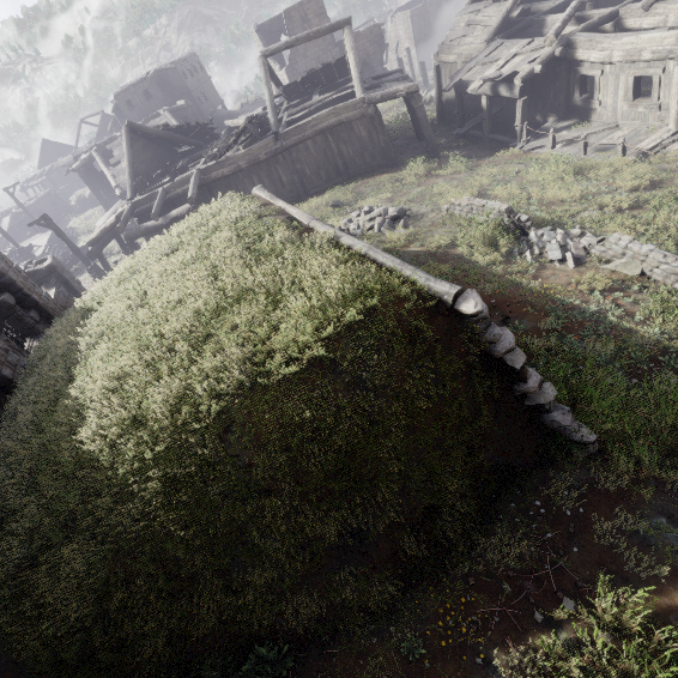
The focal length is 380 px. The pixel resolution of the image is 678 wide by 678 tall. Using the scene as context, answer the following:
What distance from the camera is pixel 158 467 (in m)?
4.36

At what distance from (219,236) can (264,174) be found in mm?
14531

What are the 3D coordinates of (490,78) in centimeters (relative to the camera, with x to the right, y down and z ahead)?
(650, -1126, 1651)

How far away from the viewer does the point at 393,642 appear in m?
4.41

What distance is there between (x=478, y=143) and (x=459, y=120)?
75.0 inches

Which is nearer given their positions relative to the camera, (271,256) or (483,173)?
(271,256)

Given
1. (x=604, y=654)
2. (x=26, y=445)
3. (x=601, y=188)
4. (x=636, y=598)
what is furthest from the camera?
(x=601, y=188)

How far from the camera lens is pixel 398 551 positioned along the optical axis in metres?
4.77

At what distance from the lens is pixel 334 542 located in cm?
453

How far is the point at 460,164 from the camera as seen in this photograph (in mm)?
17087

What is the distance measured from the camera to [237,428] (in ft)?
14.6

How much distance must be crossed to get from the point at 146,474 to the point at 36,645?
202cm

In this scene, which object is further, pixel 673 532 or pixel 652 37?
pixel 652 37

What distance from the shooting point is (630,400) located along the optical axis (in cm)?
628

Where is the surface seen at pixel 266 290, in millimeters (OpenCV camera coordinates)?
(-1091, -729, 5639)

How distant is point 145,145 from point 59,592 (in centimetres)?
2664

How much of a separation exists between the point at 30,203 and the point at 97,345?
2120 inches

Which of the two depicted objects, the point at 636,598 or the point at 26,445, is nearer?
the point at 636,598

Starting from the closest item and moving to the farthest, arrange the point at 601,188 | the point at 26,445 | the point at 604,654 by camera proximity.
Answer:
the point at 604,654 < the point at 26,445 < the point at 601,188

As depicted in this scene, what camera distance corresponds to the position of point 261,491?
4329mm

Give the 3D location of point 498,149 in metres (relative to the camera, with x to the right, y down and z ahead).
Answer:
(7.83, -9.39, 19.00)

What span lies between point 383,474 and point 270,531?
1438 millimetres

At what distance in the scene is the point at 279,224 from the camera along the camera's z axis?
24.0ft
